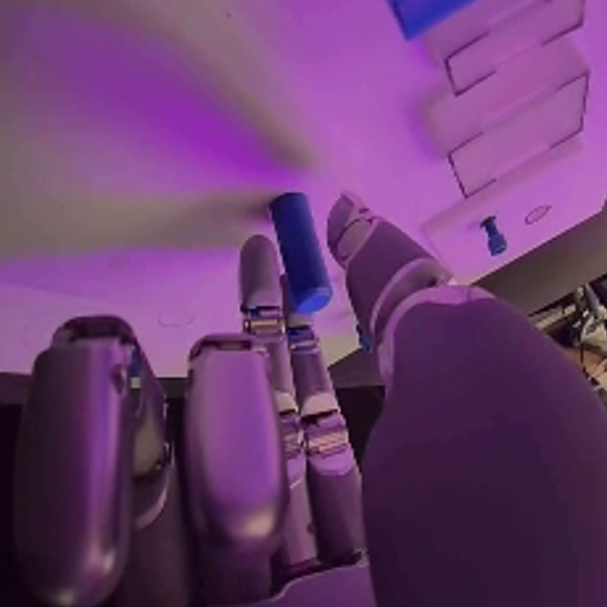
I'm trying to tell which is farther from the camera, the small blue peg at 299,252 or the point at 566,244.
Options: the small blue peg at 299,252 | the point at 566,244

the point at 566,244

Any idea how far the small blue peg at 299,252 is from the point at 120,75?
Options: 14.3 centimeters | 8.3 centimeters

8.3 centimeters

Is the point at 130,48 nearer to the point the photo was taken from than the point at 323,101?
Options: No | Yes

Yes

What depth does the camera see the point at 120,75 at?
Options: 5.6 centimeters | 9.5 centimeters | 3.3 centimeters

9.5 centimeters

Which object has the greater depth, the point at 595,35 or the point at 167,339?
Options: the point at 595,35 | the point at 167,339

the point at 167,339

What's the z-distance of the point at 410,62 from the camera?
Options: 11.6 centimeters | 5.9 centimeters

11.6 centimeters

